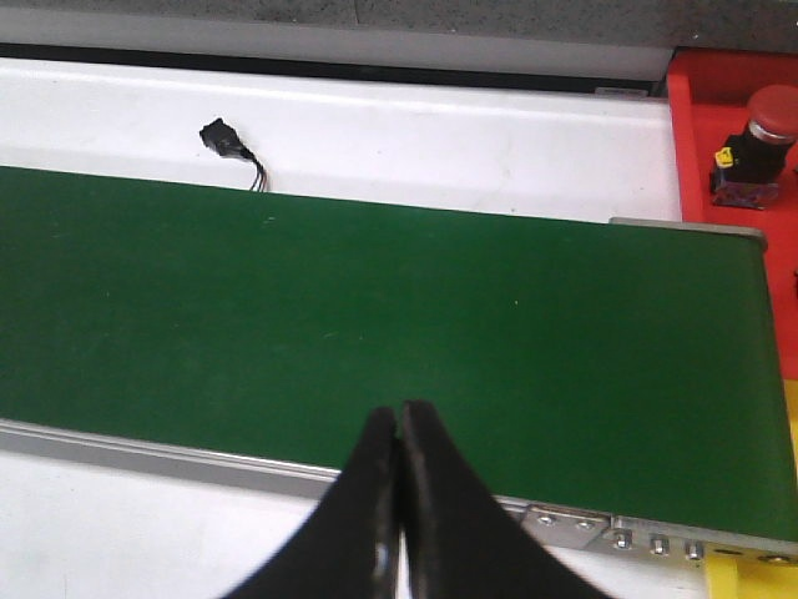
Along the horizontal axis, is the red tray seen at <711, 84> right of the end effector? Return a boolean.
true

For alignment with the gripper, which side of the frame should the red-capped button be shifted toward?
left

